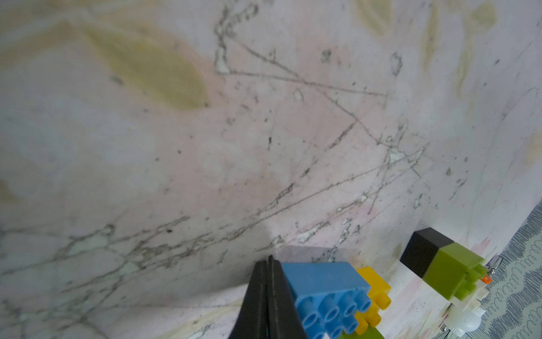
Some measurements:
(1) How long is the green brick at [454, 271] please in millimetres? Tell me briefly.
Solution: Around 41 mm long.
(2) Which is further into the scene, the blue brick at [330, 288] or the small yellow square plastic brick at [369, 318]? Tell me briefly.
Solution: The small yellow square plastic brick is further away.
